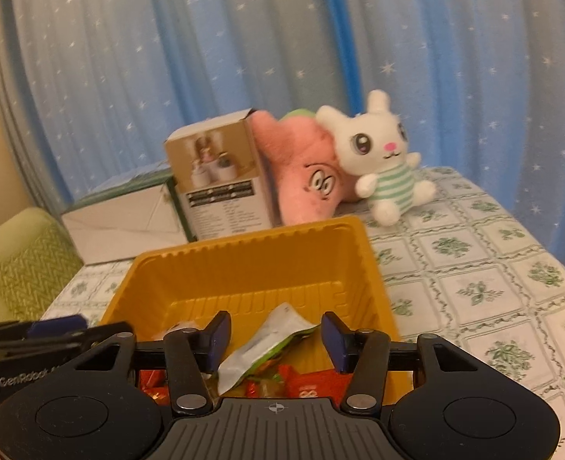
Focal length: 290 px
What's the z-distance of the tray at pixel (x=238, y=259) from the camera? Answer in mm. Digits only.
317
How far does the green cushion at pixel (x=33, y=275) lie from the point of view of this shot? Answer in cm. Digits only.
81
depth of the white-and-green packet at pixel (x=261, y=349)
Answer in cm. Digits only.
24
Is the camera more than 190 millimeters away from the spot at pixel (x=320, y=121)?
yep
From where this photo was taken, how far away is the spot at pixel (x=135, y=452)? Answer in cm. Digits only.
4
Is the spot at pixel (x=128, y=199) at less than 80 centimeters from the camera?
yep
